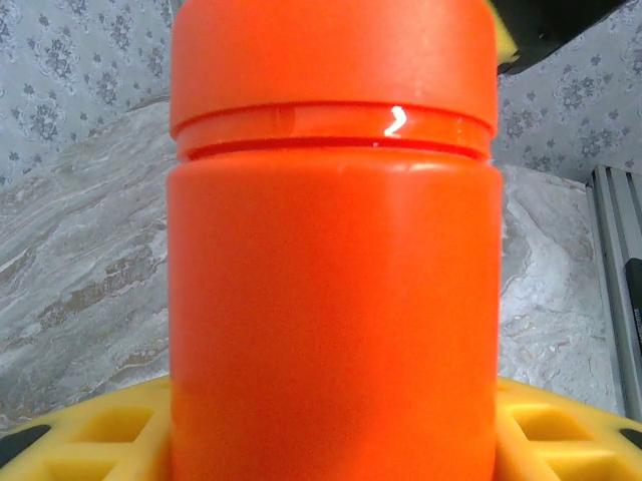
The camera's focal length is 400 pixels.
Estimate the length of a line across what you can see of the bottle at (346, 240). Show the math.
True size ≈ 4.7 cm
Opposite edges: (169, 240), (500, 240)
Size in the image = 500 − 169 = 331 px
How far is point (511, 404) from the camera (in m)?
0.067
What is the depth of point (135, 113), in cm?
62.5
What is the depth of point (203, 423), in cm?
5.2
